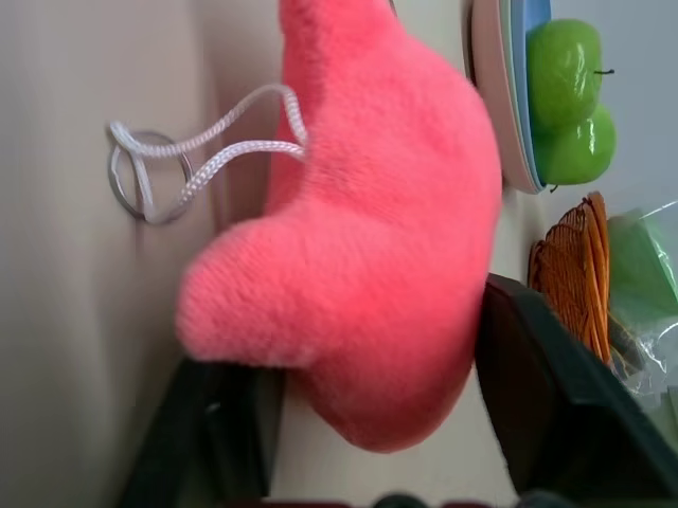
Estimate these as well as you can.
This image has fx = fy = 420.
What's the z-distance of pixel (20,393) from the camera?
I'd estimate 0.060 m.
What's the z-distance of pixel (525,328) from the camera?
I'd estimate 0.072 m.
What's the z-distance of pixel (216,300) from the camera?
I'd estimate 0.058 m.
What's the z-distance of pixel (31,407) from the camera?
I'd estimate 0.061 m.
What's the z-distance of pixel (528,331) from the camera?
I'd estimate 0.071 m.
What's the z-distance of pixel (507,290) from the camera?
I'd estimate 0.082 m.
